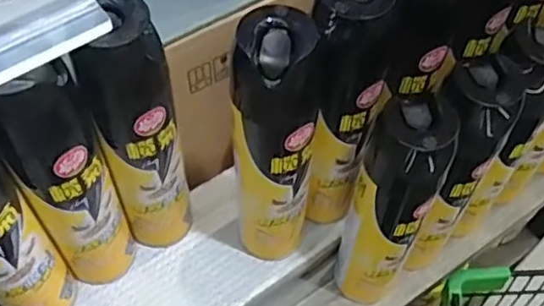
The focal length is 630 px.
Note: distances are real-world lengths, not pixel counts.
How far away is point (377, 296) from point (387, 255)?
0.311 feet

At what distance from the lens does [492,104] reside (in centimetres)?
44.8

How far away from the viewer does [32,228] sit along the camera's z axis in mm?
487

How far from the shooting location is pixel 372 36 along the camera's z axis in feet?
1.431

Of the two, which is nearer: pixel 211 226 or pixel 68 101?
pixel 68 101

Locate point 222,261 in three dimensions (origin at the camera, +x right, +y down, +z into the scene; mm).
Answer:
(-49, 107, 613)

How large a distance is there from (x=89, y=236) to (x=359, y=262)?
0.239 meters

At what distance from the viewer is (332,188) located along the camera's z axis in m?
0.581

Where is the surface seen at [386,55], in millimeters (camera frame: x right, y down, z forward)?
(85, -73, 467)

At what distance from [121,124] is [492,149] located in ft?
0.944

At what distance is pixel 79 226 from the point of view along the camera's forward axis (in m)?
0.504

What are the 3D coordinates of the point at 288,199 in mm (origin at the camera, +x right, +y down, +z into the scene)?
(14, 39, 526)

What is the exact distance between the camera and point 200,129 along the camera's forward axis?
64.5 centimetres

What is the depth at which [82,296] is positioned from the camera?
1.936 feet

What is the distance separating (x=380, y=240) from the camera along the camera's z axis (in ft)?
1.768

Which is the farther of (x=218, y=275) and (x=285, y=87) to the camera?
(x=218, y=275)

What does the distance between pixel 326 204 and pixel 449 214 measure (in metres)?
0.115

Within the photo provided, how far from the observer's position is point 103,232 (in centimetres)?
52.9

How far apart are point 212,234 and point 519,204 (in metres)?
0.355

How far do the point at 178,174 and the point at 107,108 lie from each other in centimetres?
11.7

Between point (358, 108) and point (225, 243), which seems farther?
point (225, 243)

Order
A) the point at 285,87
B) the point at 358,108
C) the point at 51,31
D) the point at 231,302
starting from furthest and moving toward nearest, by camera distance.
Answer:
the point at 231,302 → the point at 358,108 → the point at 285,87 → the point at 51,31

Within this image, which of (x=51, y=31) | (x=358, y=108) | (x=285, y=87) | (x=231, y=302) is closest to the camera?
(x=51, y=31)
